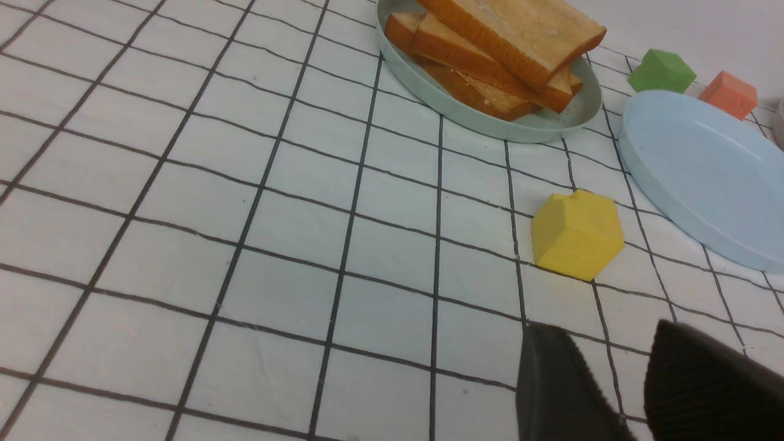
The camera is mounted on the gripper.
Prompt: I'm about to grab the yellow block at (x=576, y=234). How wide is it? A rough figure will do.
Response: 50 mm

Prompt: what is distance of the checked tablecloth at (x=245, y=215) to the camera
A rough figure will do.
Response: 250 mm

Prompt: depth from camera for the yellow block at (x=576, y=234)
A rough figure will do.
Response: 282 mm

